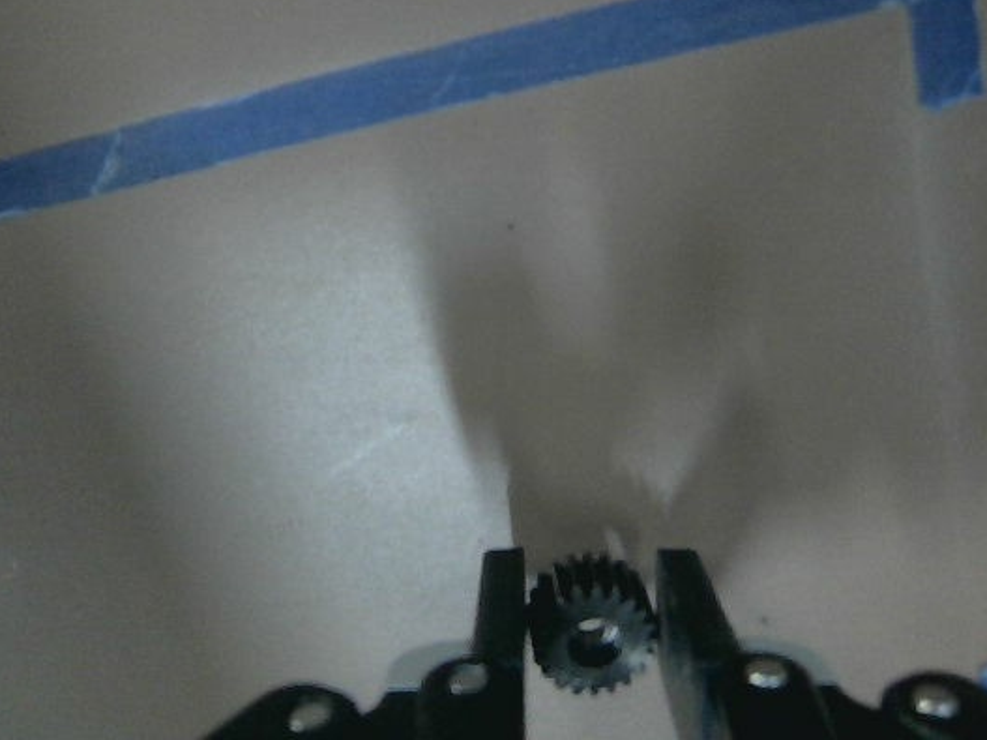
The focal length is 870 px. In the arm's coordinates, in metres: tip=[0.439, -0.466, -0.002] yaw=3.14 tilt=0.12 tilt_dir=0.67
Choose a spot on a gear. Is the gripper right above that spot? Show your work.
Gear: at (590, 607)
Spot straight below the gripper: (590, 604)
Gap right in the image: about 0.000 m
Gap up in the image: about 0.008 m
Image right, in the arm's axes = (cos(yaw), sin(yaw)) = (cos(3.14), sin(3.14)) = (-1.000, 0.002)
Image up, in the arm's axes = (-sin(yaw), cos(yaw)) = (-0.002, -1.000)
Move = gap right * image right + gap up * image up = 0.000 * (-1.000, 0.002) + 0.008 * (-0.002, -1.000) = (0.000, -0.008) m
New position = tip + move = (0.439, -0.466) + (0.000, -0.008) = (0.439, -0.474) m
Distance to move = sqrt(0.000^2 + (-0.008)^2) = 0.008 m
Lined up (within 0.02 m)? 0.008 < 0.02, so yes
